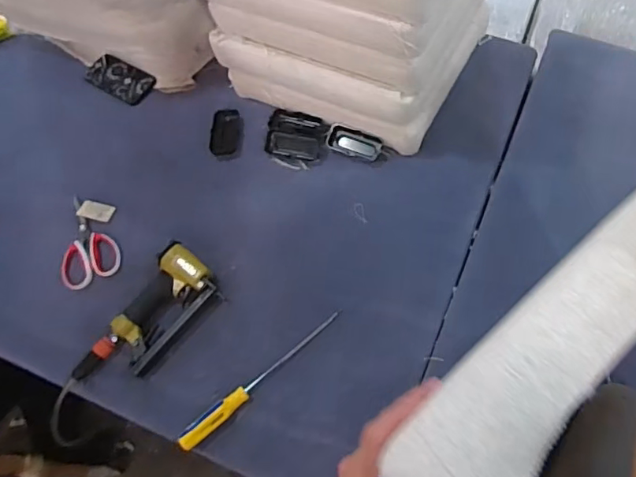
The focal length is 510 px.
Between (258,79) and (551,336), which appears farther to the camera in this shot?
(258,79)

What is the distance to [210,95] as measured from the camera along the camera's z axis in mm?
1184

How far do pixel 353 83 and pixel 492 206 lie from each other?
1.177 ft

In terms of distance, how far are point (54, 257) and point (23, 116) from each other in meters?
0.420

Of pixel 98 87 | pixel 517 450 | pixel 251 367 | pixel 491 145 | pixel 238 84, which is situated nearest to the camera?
pixel 517 450

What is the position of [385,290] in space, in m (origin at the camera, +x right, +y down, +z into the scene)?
(0.125, 0.092, 0.913)

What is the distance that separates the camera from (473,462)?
13.84 inches

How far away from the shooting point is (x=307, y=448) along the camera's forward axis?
84.9 cm

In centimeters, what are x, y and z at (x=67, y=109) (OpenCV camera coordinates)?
(-57.5, -30.6, 126.1)

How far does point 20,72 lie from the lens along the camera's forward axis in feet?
4.352

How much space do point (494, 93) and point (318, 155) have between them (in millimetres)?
423

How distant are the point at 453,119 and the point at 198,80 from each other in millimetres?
597

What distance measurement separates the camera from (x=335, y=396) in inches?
34.43

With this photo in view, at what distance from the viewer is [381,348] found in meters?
0.885

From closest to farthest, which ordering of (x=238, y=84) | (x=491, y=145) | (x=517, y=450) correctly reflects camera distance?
(x=517, y=450), (x=491, y=145), (x=238, y=84)

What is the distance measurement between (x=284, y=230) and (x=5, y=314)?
1.669 feet

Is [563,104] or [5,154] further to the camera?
[5,154]

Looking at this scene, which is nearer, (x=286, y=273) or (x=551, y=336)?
(x=551, y=336)

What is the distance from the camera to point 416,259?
928 mm

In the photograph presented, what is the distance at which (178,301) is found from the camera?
0.972m

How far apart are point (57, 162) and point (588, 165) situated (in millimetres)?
1146

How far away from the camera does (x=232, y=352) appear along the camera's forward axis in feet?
3.051

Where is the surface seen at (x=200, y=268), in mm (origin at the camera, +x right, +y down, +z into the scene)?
(-205, 51, 961)
